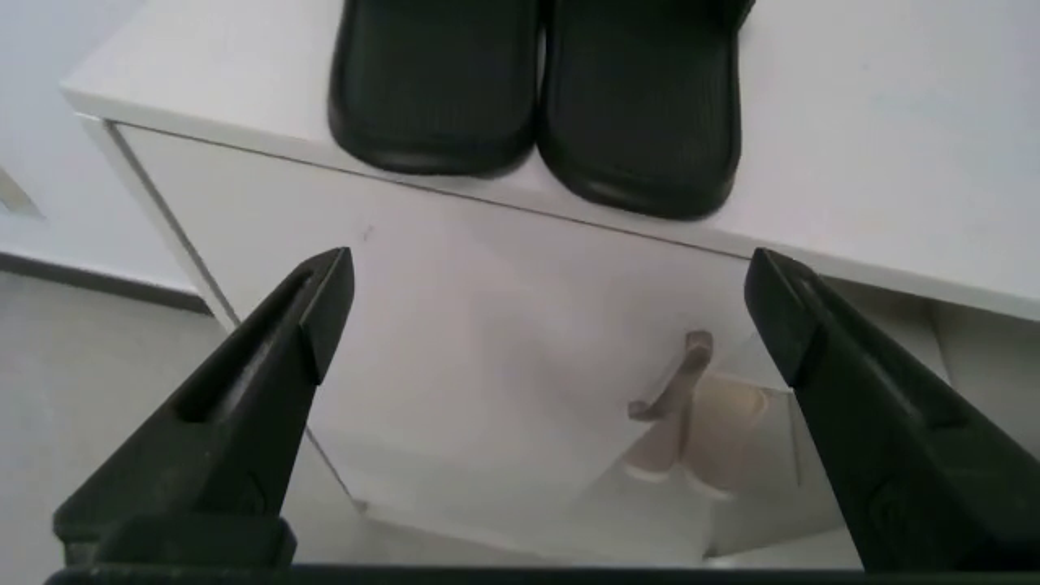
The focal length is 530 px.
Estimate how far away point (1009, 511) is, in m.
0.065
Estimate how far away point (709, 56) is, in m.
0.201
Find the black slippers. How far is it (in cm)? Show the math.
Location: (537, 83)
Edges: (329, 109), (738, 109)
Apparent size = 738 - 329 = 409 px
Real size ~ 14.5 cm
Distance = focal length * real size / apparent size = 530 * 14.5 / 409 = 18.8 cm
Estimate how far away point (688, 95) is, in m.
0.192
